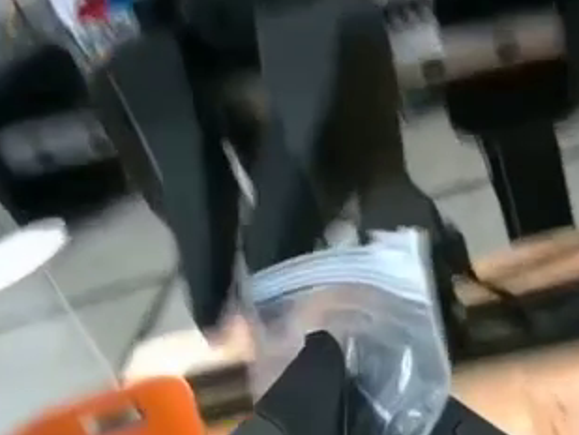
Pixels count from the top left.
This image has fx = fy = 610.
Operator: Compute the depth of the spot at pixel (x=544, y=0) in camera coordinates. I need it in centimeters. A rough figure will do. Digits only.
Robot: 16
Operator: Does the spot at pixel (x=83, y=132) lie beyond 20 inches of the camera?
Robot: no
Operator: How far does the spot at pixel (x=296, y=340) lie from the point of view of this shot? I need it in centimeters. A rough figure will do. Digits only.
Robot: 11
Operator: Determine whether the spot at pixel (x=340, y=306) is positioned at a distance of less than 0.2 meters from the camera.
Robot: yes
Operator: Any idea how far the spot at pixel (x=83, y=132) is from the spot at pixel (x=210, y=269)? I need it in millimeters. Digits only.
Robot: 89
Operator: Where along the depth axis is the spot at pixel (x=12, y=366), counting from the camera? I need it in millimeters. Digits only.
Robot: 2703
